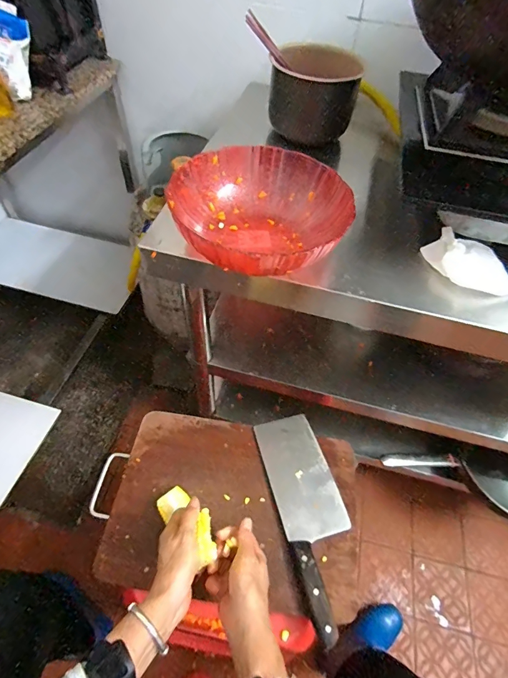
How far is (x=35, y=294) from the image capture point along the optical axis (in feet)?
4.11

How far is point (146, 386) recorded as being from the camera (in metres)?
1.22

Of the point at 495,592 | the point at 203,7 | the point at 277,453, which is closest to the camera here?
the point at 277,453

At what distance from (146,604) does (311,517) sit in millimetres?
277

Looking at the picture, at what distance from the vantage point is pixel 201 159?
1.664ft

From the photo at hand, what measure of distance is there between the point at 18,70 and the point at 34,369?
90.1 centimetres

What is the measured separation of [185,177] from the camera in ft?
1.64

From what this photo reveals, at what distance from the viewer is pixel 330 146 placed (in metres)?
0.70

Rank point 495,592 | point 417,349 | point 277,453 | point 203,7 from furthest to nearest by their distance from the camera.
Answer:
point 495,592, point 203,7, point 417,349, point 277,453

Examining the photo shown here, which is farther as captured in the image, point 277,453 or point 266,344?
point 266,344

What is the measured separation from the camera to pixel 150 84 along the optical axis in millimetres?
1008

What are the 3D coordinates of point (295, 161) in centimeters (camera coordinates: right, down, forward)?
(6.0, -25.9, 52.8)

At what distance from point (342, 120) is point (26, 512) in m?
1.22

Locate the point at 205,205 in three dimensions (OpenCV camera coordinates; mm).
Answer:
(-71, -196, 530)

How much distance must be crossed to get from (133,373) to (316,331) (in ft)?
2.26

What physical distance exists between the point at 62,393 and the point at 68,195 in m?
0.78

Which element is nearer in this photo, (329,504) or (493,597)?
(329,504)

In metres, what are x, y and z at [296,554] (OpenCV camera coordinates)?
(0.063, 0.316, 0.532)

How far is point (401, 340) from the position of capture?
2.680 ft

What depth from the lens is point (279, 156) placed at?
1.756 feet

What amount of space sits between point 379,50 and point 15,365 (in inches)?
54.76

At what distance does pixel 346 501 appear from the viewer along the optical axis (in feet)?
1.94

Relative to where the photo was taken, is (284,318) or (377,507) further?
(377,507)
